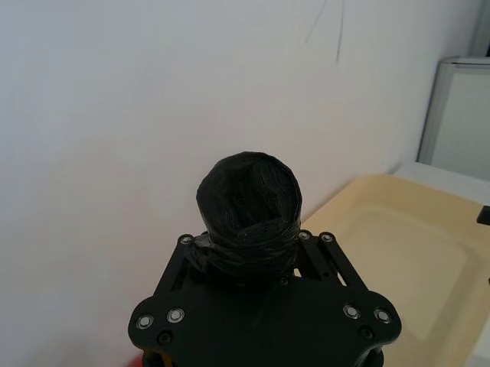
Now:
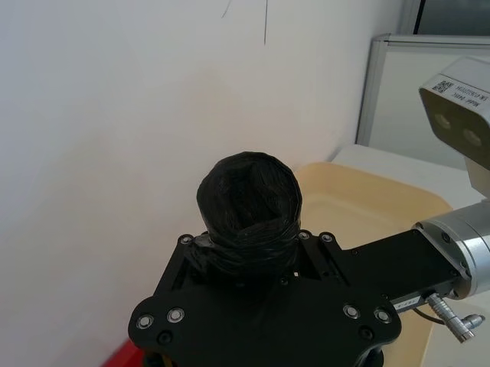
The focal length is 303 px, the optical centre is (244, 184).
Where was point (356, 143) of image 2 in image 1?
[417, 161]
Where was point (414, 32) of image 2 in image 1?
[487, 54]
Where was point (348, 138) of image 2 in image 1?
[409, 156]
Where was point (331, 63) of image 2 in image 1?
[396, 83]
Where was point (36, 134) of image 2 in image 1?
[173, 126]
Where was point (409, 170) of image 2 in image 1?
[472, 191]
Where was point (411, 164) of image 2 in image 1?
[475, 185]
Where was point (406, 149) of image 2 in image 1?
[471, 170]
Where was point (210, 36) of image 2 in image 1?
[293, 59]
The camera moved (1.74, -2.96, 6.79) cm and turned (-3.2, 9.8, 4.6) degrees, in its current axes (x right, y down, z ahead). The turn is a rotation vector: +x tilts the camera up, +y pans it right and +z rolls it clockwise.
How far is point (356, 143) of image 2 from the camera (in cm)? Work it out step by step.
In image 1: (417, 161)
Lens distortion: small
With the camera's turn undone = (417, 161) rotated by (3.2, -9.8, -4.6) degrees = (352, 135)
Shift in y = 135 − 143 = -8 px, too small to triangulate
Depth ≈ 84.3 cm
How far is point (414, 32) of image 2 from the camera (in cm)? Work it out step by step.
In image 1: (487, 54)
Lens distortion: small
With the camera's turn undone = (487, 54) rotated by (3.2, -9.8, -4.6) degrees = (406, 33)
Shift in x = 406 − 414 = -8 px, too small to triangulate
Depth ≈ 92.8 cm
